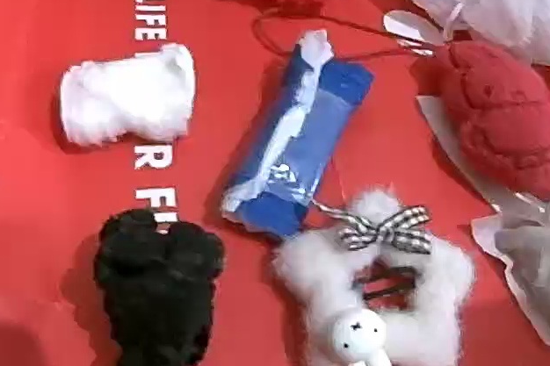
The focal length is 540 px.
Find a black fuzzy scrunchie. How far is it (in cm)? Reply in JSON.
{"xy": [159, 306], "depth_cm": 12.0}
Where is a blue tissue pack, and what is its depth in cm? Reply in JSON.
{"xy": [300, 139], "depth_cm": 16.5}
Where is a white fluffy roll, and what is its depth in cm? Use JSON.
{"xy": [128, 96], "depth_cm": 16.2}
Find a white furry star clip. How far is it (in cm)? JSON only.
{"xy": [374, 297], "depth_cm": 15.0}
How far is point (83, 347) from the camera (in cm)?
14.5
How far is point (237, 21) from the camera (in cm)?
20.9
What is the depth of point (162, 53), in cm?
16.7
